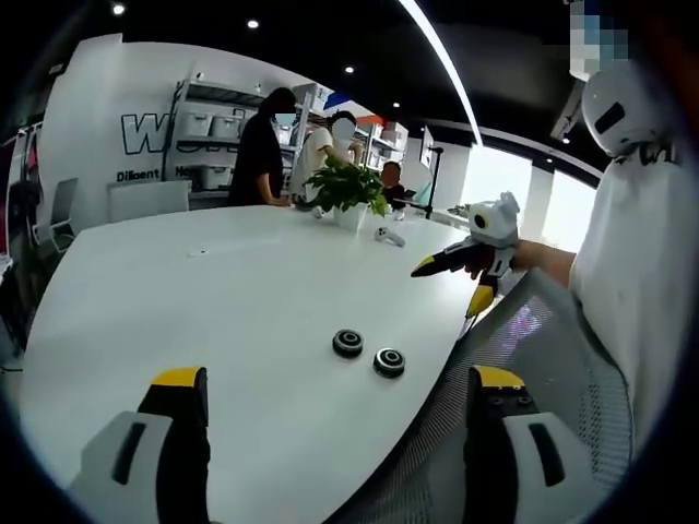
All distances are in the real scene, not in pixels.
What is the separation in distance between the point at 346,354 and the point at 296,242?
494 millimetres

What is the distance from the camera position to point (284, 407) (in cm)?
20.7

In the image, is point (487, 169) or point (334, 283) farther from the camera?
point (487, 169)

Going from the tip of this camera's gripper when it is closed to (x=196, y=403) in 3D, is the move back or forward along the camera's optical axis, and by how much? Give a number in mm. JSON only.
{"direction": "back", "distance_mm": 50}

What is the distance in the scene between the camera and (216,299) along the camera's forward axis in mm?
360

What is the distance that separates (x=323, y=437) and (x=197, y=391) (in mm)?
165

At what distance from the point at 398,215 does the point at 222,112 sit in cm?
242.1

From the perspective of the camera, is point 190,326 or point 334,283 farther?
point 334,283

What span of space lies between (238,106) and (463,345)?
316.9 cm

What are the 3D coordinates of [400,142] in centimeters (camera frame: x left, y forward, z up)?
(-119.8, 435.8, 264.3)

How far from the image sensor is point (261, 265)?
520 mm

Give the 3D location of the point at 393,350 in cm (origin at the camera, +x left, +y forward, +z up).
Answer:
(-6.8, 29.8, -11.8)

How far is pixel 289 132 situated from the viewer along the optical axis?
92.59 inches

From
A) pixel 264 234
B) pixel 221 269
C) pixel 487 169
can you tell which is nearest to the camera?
pixel 221 269

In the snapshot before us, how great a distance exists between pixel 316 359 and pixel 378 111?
198.98 inches

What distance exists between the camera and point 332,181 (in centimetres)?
91.6

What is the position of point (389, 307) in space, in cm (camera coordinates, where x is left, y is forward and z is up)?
(-8.9, 44.6, -8.3)

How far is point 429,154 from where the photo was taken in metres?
2.044

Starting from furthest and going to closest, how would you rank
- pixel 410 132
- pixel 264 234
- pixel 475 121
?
pixel 410 132, pixel 475 121, pixel 264 234

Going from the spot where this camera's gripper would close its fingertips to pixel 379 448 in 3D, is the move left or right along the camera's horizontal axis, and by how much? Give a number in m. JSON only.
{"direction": "right", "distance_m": 0.031}

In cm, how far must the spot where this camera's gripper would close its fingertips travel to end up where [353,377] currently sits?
17.3

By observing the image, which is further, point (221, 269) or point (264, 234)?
point (264, 234)

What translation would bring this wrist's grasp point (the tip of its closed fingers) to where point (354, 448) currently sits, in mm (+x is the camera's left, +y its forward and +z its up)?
(-6, 58, -120)

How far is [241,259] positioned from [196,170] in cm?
235.1

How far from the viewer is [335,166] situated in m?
0.962

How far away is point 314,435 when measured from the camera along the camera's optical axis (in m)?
0.182

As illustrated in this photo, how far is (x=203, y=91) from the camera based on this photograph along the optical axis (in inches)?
58.80
